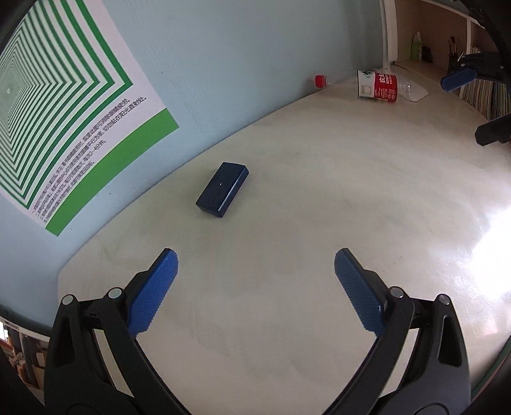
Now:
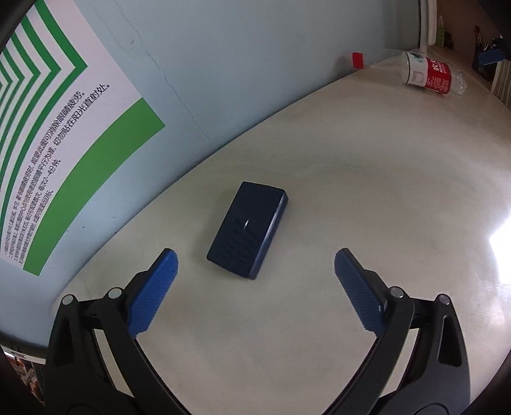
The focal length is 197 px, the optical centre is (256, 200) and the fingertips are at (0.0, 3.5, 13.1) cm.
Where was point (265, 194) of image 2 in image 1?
[234, 168]
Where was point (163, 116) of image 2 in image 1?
[178, 120]
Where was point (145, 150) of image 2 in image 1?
[164, 142]
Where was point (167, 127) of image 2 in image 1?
[180, 128]
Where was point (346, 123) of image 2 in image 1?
[303, 129]
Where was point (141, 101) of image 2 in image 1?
[165, 110]
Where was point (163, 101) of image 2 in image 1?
[179, 111]
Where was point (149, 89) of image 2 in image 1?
[171, 103]
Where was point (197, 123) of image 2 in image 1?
[201, 127]
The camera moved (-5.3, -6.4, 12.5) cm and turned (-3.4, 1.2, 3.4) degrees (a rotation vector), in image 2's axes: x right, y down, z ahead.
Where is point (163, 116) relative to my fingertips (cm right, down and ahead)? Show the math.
Same point in image 1: (178, 120)
Lens distortion: too large to triangulate
Estimated depth ~ 25.9 cm
Right of the camera ~ -14.3 cm
Down from the camera ~ -12.9 cm
From the fingertips = (right, down, depth) - fingertips = (-14.3, -12.9, 25.9) - (0.0, 3.5, 13.1) = (-14.3, -16.4, 12.8) cm
Would closing now pinch that exact spot? no
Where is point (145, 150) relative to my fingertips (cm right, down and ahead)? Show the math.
Same point in image 1: (164, 142)
Lens distortion: large, but it has little effect on this depth
With the camera's turn undone = (164, 142) rotated by (3.4, -1.2, -3.4) degrees = (153, 134)
Parallax in y = 134 - 150 = -16 px
Pixels from centre = 134 - 200 = -66 px
Depth = (focal length * move down - pixels from centre * move ahead) / parallax = (197 * (-6.4) - (-66) * 12.5) / (-16) = (-1260.8 - (-825)) / (-16) = -435.8 / (-16) = 27.2 cm
Right of the camera ~ -17.7 cm
Down from the camera ~ -8.0 cm
From the fingertips = (right, down, depth) - fingertips = (-17.7, -8.0, 27.2) - (0.0, 3.5, 13.1) = (-17.7, -11.5, 14.1) cm
Would closing now pinch that exact spot? no
